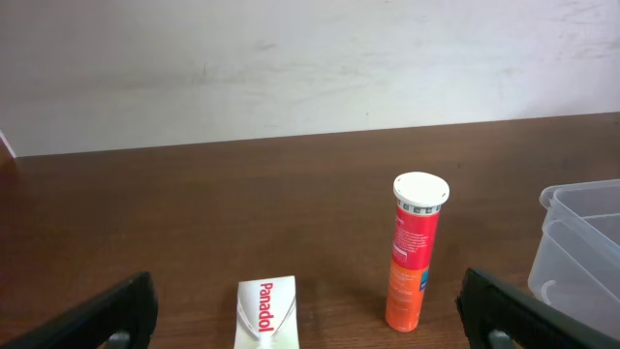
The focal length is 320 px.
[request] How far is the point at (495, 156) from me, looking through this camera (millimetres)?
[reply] 508 mm or so.
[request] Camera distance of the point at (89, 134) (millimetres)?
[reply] Roughly 599 mm from the viewpoint.
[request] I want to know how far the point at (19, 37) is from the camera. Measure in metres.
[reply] Approximately 0.511 m.
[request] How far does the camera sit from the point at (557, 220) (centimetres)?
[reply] Around 24.1 cm.
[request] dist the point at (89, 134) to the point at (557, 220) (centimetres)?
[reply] About 72.2 cm, straight-line.
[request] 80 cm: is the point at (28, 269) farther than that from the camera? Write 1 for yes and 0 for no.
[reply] 0
